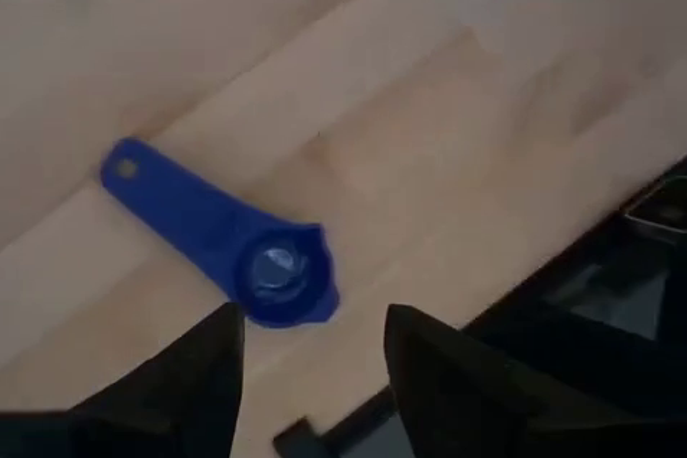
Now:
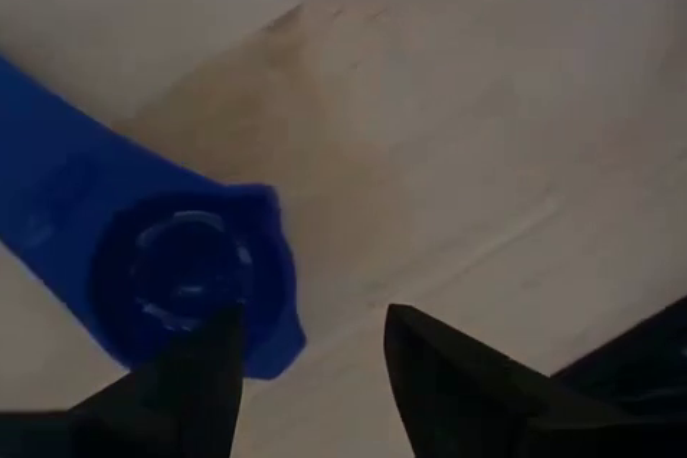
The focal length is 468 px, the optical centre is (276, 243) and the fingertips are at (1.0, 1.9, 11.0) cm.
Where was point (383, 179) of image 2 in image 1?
[372, 210]
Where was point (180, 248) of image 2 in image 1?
[277, 256]
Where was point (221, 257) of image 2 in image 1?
[299, 257]
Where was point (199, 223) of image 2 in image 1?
[284, 245]
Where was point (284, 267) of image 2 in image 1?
[333, 258]
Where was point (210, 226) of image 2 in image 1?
[289, 246]
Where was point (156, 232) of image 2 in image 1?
[264, 250]
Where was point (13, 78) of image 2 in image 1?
[197, 182]
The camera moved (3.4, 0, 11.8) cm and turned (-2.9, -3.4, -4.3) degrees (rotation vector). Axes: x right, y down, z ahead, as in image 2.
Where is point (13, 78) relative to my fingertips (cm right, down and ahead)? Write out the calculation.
In image 1: (197, 182)
Lens distortion: small
Corrected for the turn = (197, 182) rotated by (2.9, 3.4, 4.3) degrees = (230, 154)
Shift in x = 230 - 13 = 217 px
Pixels from centre = 230 - 276 = -46 px
Depth = (focal length * move right - pixels from centre * move ahead) / shift = (468 * 3.4 - (-46) * 11.8) / 217 = (1591.2 - (-542.8)) / 217 = 2134 / 217 = 9.8 cm
Right of the camera = (x - centre x) * depth / focal length = (13 - 276) * 9.8 / 468 = -5.5 cm
Down from the camera = (y - centre y) * depth / focal length = (78 - 243) * 9.8 / 468 = -3.5 cm
From the fingertips = (right, down, depth) - fingertips = (-5.5, -3.5, 9.8) - (1.0, 1.9, 11.0) = (-6.5, -5.4, -1.2) cm
Between the fingers? no
